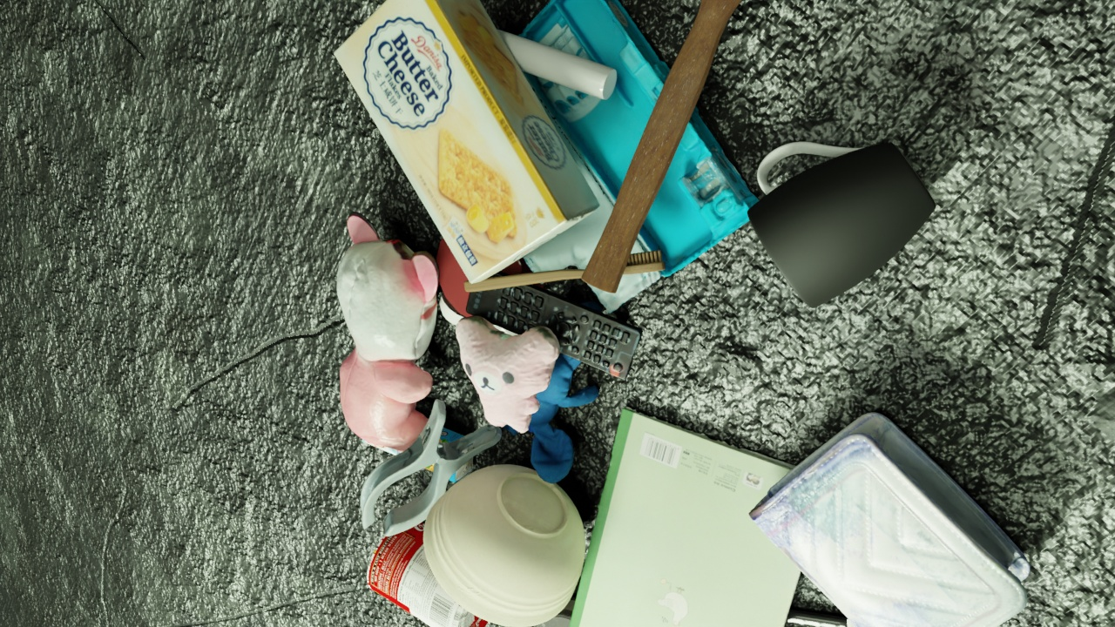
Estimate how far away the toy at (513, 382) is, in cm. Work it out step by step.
Edge pixels: (489, 322), (490, 424)
Real span across the view ≈ 8.4 cm
Span in pixels = sqrt((490 - 489)^2 + (424 - 322)^2) = 102 px
Focal length ≈ 800 px
Depth = focal length * real span / span in pixels = 800 * 8.4 / 102 = 65.9 cm
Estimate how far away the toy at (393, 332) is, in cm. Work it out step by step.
Edge pixels: (371, 225), (371, 444)
Real span across the view ≈ 20.8 cm
Span in pixels = 444 - 225 = 219 px
Depth = focal length * real span / span in pixels = 800 * 20.8 / 219 = 76.0 cm
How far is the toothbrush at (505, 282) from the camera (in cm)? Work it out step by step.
Edge pixels: (464, 288), (661, 260)
Real span across the view ≈ 15.7 cm
Span in pixels = sqrt((661 - 464)^2 + (288 - 260)^2) = 199 px
Depth = focal length * real span / span in pixels = 800 * 15.7 / 199 = 63.1 cm
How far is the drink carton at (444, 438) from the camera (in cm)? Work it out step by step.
Edge pixels: (382, 449), (457, 480)
Real span across the view ≈ 8.4 cm
Span in pixels = sqrt((457 - 382)^2 + (480 - 449)^2) = 81 px
Depth = focal length * real span / span in pixels = 800 * 8.4 / 81 = 83.0 cm
